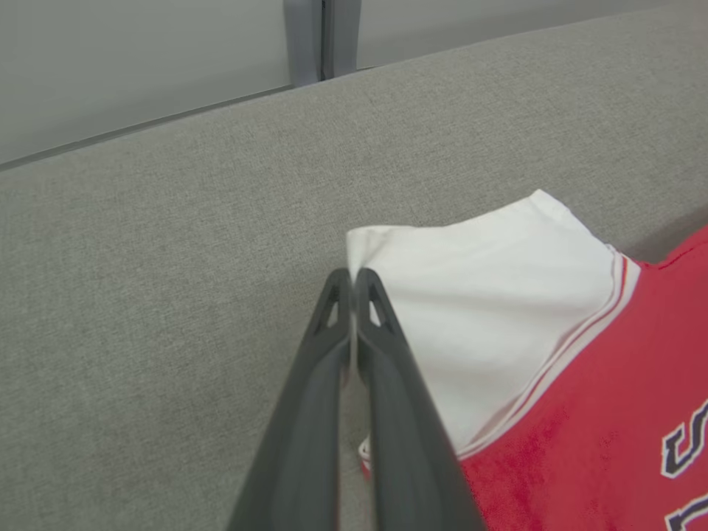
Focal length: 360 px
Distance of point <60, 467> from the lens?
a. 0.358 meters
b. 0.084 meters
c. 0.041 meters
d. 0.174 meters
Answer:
d.
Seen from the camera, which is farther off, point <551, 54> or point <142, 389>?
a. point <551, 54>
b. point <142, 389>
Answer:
a.
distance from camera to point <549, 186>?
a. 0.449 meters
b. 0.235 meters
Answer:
b.
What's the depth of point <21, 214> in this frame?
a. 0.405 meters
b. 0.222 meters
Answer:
b.
